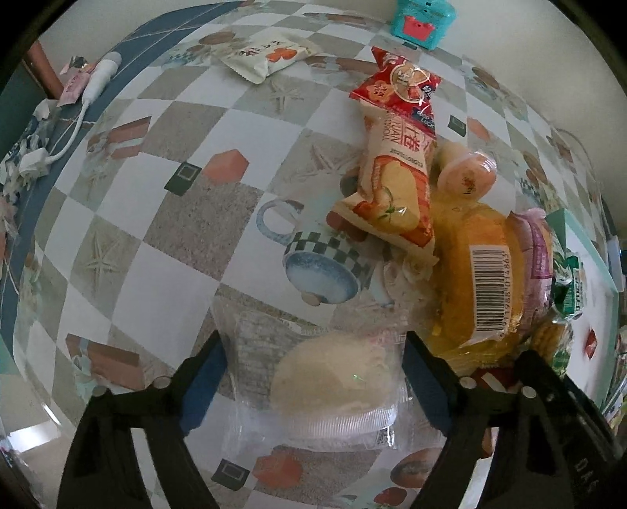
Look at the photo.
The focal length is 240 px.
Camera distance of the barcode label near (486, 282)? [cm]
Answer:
9.7 centimetres
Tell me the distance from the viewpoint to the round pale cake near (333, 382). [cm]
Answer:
10.5 centimetres
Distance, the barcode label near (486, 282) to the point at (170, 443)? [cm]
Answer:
14.2 centimetres
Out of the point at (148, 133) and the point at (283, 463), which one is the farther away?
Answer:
the point at (148, 133)
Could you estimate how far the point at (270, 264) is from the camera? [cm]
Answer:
13.4 centimetres
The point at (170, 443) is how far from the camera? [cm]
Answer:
4.4 centimetres
